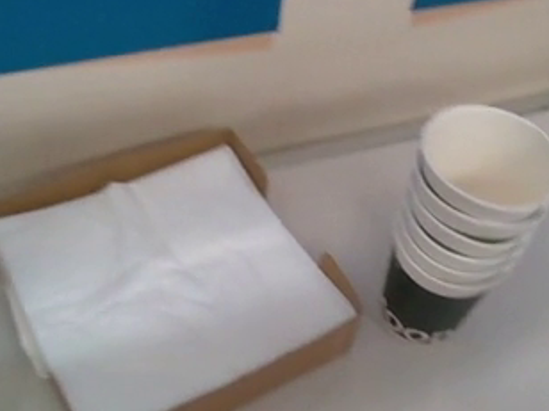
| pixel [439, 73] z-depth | 698 mm |
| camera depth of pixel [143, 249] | 529 mm |
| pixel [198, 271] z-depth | 524 mm |
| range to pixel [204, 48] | 562 mm |
